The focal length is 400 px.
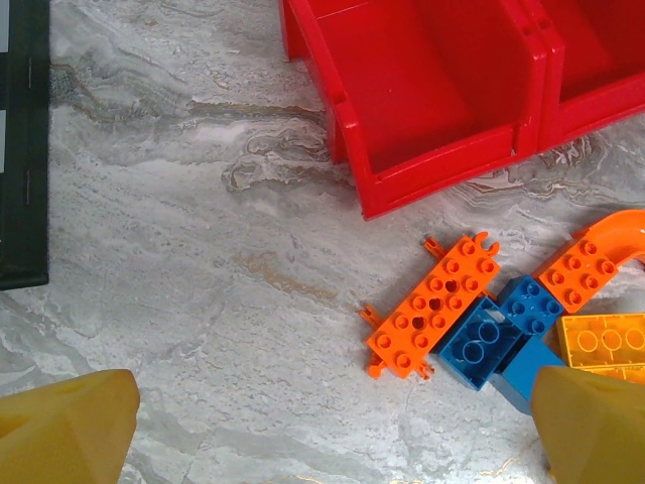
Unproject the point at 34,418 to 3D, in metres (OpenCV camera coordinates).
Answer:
(-0.051, 0.030, 0.068)

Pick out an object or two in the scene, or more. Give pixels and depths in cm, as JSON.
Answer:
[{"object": "marbled counter", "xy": [202, 303], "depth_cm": 25.2}, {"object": "yellow-orange brick", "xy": [605, 338], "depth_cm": 24.7}]

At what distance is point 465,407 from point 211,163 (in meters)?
0.23

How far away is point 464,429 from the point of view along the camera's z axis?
24.6 cm

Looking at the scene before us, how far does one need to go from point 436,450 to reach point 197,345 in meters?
0.16

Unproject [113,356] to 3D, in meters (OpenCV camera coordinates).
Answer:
(-0.132, 0.070, 0.241)

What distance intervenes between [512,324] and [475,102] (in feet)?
0.49

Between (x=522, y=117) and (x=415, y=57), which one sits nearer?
(x=522, y=117)

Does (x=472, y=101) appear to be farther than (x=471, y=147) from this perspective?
Yes

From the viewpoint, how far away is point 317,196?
275 millimetres

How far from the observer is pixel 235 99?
287 millimetres

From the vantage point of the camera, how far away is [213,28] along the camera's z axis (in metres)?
0.30

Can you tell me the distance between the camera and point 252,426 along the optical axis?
0.780ft

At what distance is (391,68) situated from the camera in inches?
11.51

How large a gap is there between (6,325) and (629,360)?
38.8cm

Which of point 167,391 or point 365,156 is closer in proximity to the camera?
point 365,156

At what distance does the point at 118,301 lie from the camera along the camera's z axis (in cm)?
24.9

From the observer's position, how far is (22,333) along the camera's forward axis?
24.0 centimetres
